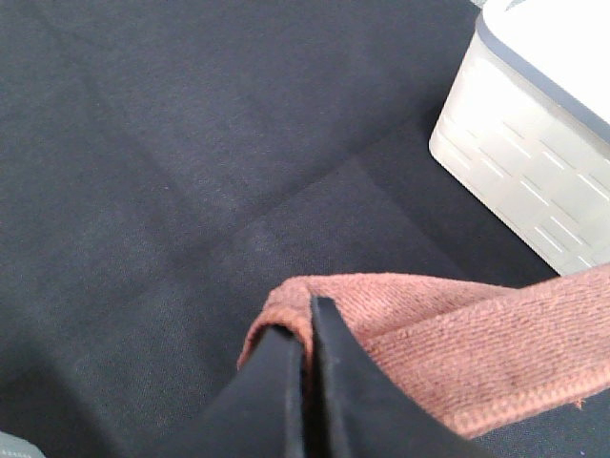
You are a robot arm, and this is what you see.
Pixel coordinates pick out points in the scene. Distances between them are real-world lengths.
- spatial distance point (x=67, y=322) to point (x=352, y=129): 418mm.
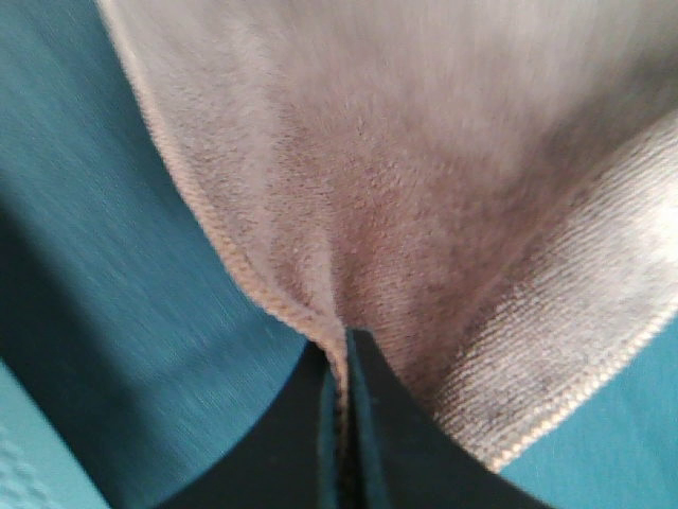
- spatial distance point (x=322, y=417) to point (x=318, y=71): 163mm.
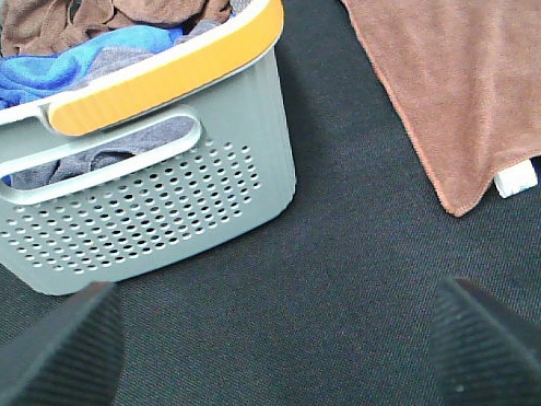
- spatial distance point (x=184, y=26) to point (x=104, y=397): 478mm.
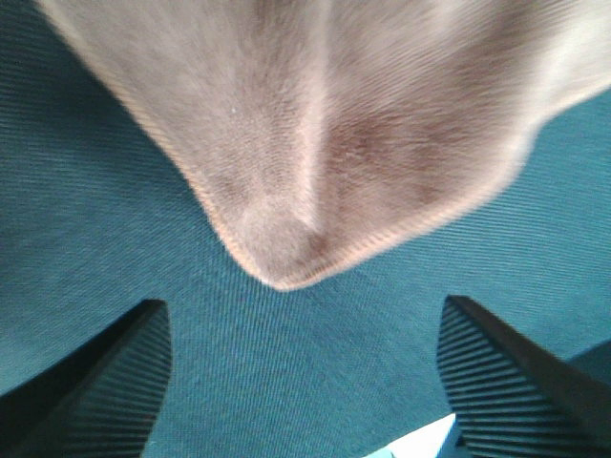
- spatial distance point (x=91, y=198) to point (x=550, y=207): 191mm.
